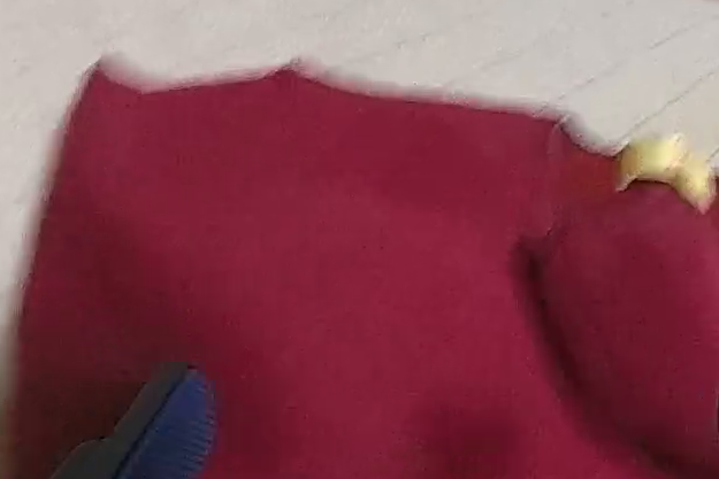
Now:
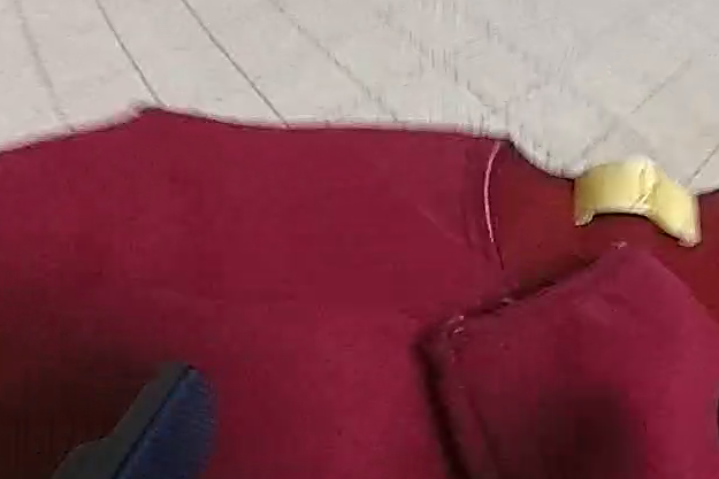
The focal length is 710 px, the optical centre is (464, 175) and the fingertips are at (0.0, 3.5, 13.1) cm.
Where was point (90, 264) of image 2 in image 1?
[232, 202]
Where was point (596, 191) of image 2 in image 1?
[634, 161]
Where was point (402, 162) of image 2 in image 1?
[477, 135]
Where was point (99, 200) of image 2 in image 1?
[241, 144]
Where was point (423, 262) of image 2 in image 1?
[491, 219]
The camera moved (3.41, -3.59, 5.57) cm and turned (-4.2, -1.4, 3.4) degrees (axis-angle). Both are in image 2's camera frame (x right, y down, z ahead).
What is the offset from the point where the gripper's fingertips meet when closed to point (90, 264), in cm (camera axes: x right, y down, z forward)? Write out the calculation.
Same point in image 1: (232, 202)
Lens distortion: too large to triangulate
Depth ≈ 15.7 cm
Right of the camera ≈ -9.2 cm
Down from the camera ≈ 2.2 cm
Offset = (right, down, depth) − fingertips = (-9.2, 2.2, 15.7) − (0.0, 3.5, 13.1) = (-9.2, -1.3, 2.6) cm
If I closed now, would that point be between the fingertips? no
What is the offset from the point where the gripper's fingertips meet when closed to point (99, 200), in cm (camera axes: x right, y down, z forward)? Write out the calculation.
Same point in image 1: (241, 144)
Lens distortion: too large to triangulate
Depth ≈ 17.1 cm
Right of the camera ≈ -9.7 cm
Down from the camera ≈ 0.7 cm
Offset = (right, down, depth) − fingertips = (-9.7, 0.7, 17.1) − (0.0, 3.5, 13.1) = (-9.7, -2.8, 4.0) cm
If I closed now, would that point be between the fingertips? no
